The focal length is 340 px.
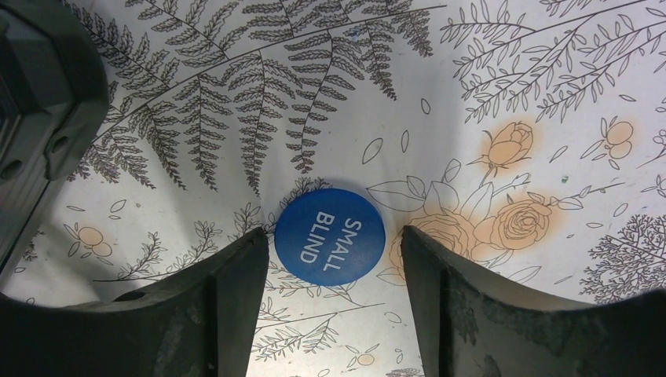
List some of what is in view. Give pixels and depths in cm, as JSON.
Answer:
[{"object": "SMALL BLIND disc", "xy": [330, 228], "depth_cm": 14.7}]

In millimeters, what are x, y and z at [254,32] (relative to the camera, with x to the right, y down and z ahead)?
(-28, -55, 116)

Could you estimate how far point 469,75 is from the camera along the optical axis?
124 millimetres

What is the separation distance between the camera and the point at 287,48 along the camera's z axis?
11.9 cm

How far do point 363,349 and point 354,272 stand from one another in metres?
0.056

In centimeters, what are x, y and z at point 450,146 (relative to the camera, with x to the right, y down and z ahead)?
(4.6, -1.8, 13.6)

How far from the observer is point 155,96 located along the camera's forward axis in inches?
4.90

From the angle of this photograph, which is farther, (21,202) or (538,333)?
(21,202)

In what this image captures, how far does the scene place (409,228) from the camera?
141 mm

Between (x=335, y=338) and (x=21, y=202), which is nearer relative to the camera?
(x=21, y=202)

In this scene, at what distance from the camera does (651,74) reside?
126 mm

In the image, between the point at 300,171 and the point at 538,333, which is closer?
the point at 538,333

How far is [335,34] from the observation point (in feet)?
0.386

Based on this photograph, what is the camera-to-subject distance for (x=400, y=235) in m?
0.153

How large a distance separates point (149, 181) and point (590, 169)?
0.184 meters

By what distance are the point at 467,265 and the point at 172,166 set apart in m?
0.115

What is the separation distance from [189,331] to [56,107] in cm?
6.7

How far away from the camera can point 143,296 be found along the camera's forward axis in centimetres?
7.5
